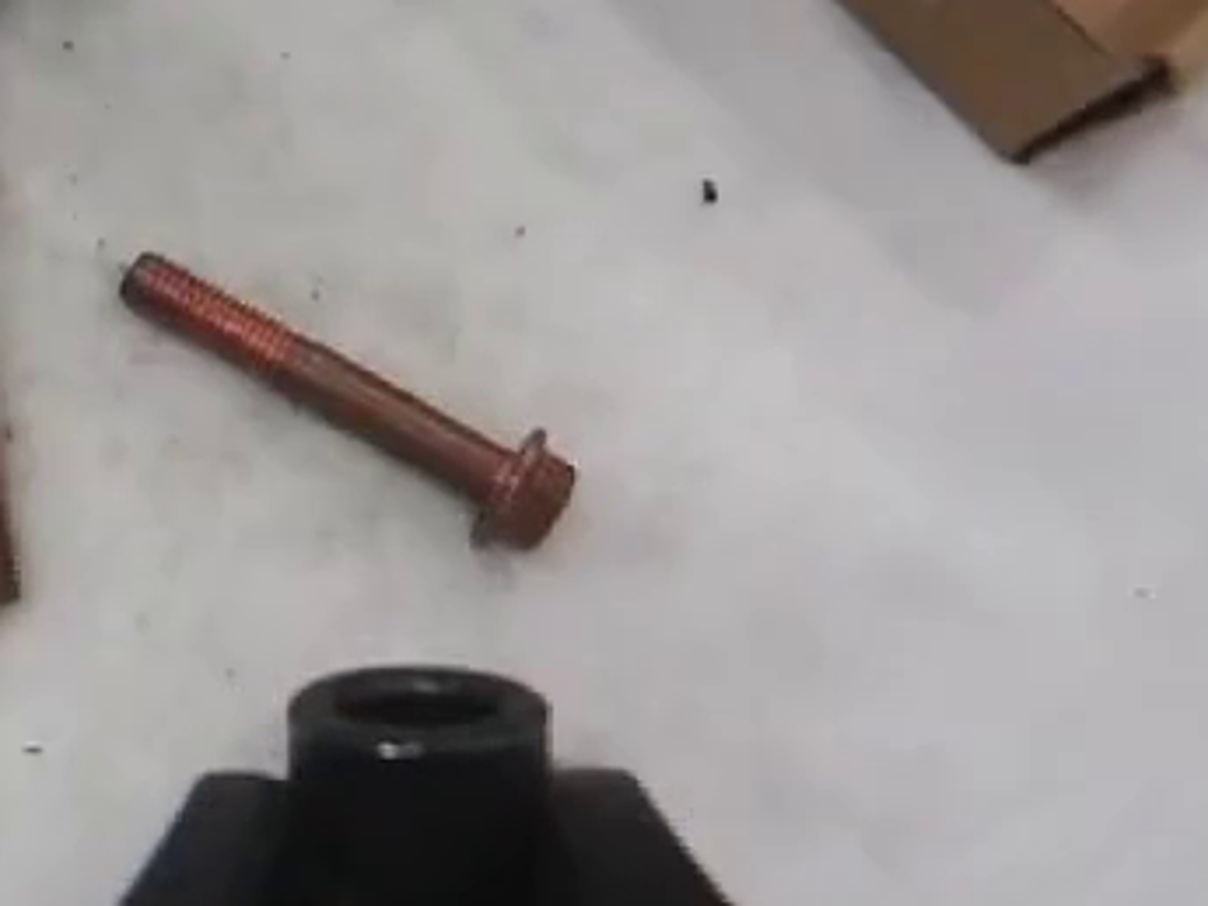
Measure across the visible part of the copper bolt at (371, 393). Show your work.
Physical span ≈ 6.7 cm
Opposite edges: (188, 270), (560, 520)
Span in the image = √((560 − 188)² + (520 − 270)²) = 448 px
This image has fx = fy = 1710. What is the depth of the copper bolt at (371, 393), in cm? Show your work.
Distance = focal length × physical span ÷ span in the image = 1710 × 6.7 ÷ 448 = 25.6 cm
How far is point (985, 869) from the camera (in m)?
0.275
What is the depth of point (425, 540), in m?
0.265
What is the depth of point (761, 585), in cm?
27.6
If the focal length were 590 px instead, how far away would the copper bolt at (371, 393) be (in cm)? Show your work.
Distance = focal length × physical span ÷ span in the image = 590 × 6.7 ÷ 448 = 8.8 cm
